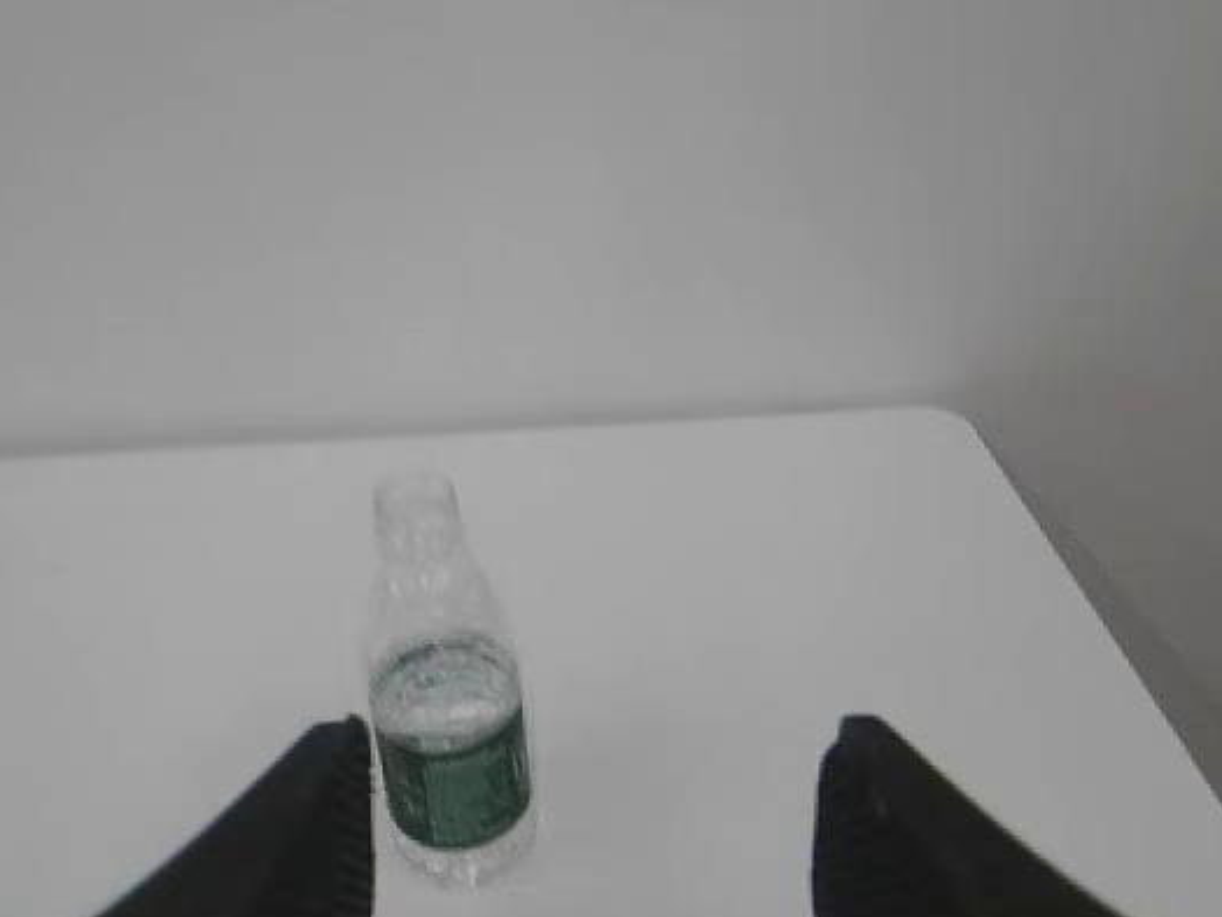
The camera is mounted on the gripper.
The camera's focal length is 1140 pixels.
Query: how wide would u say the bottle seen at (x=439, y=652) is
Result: 2.2 inches
